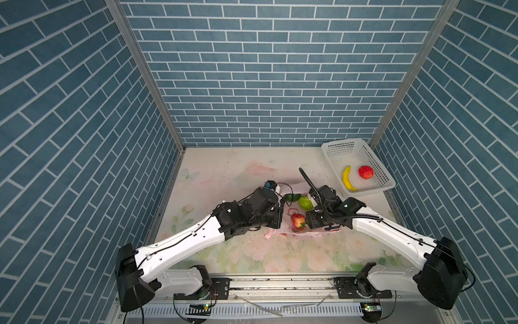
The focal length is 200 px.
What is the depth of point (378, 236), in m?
0.517
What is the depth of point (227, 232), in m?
0.482
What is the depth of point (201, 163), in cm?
117.2
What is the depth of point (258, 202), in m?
0.515
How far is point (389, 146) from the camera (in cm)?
109.4
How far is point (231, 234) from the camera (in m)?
0.502
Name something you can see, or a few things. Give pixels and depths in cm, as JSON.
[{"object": "aluminium base rail", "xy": [285, 288], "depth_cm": 76.5}]
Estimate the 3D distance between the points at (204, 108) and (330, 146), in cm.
73.0
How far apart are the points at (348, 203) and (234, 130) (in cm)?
80.4
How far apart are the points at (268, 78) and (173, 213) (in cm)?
78.9
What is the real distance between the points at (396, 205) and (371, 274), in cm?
55.6
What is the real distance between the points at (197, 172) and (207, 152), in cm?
16.8
